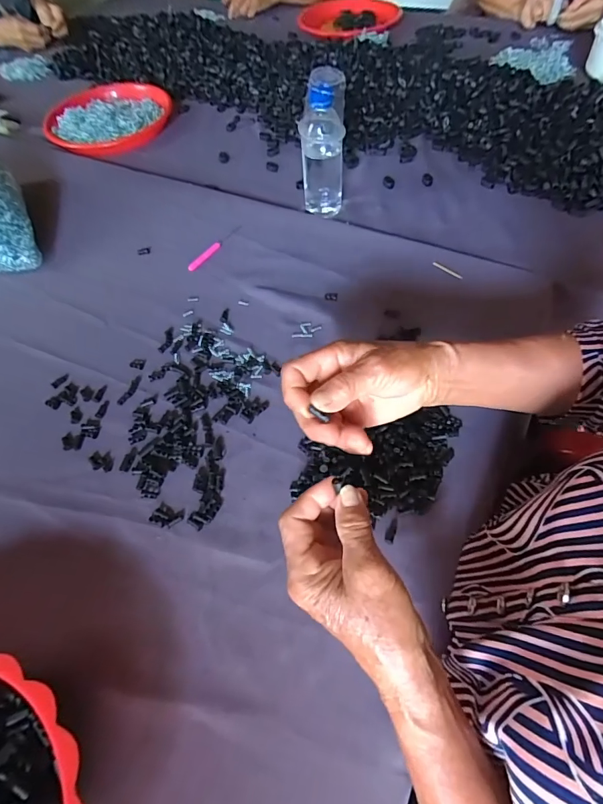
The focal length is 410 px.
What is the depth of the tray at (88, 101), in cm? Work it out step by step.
Opposite edges: (43, 132), (173, 108)
Actual size ≈ 26.7 cm
Size in the image = √((173 − 43)² + (132 − 108)²) = 132 px
Distance = focal length × actual size ÷ size in the image = 410 × 26.7 ÷ 132 = 82.9 cm
